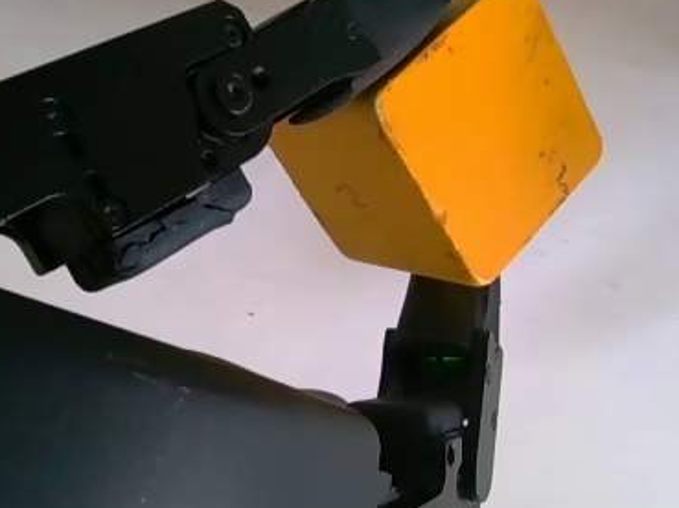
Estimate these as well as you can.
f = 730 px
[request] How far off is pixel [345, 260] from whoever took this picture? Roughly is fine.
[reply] 31 cm
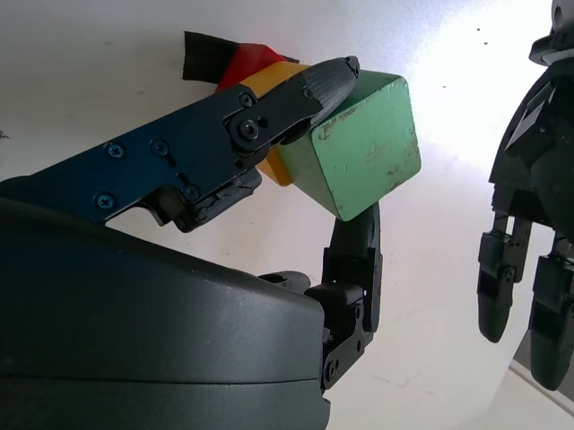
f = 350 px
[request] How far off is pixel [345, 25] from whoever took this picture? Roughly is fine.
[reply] 27 cm
